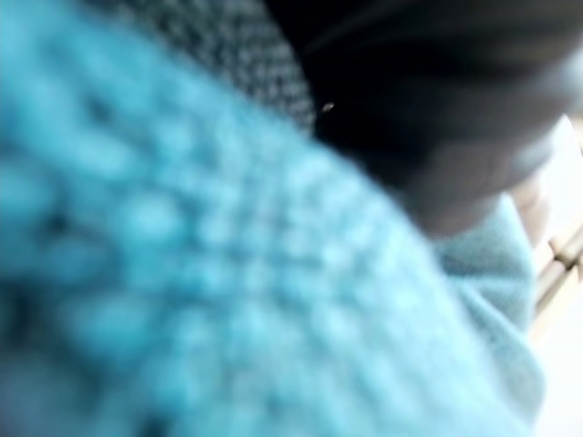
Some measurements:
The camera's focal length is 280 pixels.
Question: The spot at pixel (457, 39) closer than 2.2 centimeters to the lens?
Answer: no

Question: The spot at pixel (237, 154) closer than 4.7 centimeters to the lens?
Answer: no

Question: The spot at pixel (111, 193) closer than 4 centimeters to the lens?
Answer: no

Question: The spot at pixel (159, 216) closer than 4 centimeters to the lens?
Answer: no

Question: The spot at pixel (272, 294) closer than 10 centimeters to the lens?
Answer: yes

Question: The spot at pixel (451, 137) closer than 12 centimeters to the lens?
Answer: yes

